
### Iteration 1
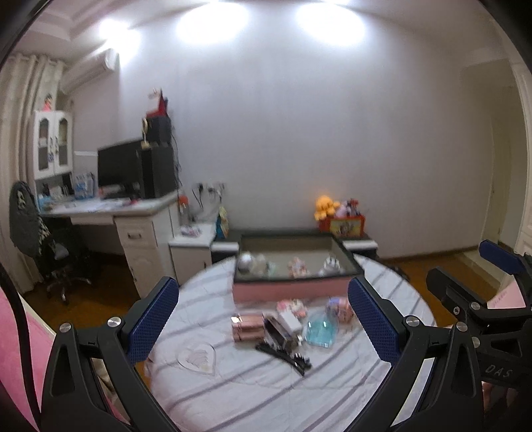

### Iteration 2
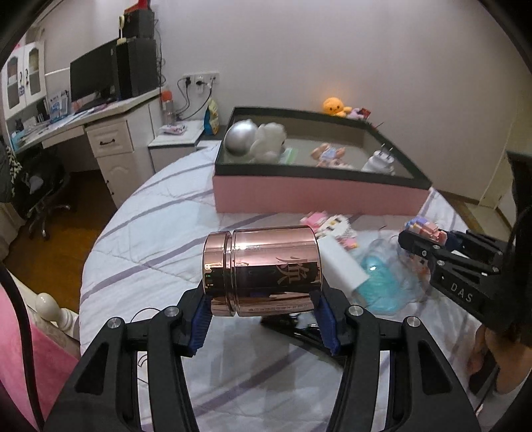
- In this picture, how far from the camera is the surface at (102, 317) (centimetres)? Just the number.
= 11.2
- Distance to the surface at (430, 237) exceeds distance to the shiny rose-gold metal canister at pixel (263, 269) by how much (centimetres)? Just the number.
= 5.3
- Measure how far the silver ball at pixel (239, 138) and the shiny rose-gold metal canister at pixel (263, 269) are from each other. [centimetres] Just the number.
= 15.1
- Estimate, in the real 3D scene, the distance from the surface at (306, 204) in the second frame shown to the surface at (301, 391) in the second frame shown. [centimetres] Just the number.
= 17.1
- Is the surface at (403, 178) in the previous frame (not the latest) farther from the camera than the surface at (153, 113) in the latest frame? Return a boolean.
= true
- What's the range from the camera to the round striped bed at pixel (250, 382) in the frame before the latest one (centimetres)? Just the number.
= 20.8
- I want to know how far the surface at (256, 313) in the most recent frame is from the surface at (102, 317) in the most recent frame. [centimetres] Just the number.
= 12.9
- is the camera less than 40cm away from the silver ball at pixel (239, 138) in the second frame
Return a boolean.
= true
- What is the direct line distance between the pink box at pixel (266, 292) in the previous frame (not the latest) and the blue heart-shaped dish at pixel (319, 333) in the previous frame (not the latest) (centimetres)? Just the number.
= 12.8
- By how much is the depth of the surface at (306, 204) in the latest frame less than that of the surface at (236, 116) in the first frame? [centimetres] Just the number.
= 113.7
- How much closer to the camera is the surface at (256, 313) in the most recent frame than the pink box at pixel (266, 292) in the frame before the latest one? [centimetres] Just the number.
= 28.1
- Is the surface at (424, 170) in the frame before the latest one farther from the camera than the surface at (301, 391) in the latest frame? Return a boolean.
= true
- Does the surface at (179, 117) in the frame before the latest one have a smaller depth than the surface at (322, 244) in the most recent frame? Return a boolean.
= false
